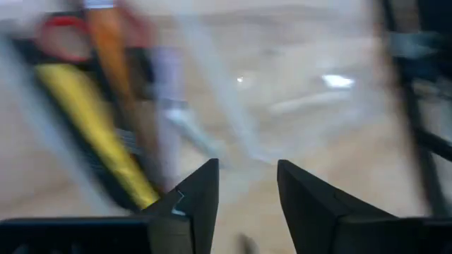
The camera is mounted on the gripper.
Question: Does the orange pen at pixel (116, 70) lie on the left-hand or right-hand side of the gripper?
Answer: Left.

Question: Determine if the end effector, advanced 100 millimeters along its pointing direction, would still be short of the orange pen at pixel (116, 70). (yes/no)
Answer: No.

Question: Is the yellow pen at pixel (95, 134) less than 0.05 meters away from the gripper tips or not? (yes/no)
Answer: No.

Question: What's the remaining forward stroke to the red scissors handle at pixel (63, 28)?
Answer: 8 centimeters.

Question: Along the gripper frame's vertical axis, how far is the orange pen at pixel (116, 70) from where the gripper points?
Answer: Up by 4 centimeters.

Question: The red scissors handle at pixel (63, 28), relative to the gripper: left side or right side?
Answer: Left.

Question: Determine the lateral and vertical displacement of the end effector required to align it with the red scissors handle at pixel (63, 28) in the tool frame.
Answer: Left by 13 centimeters, then up by 7 centimeters.

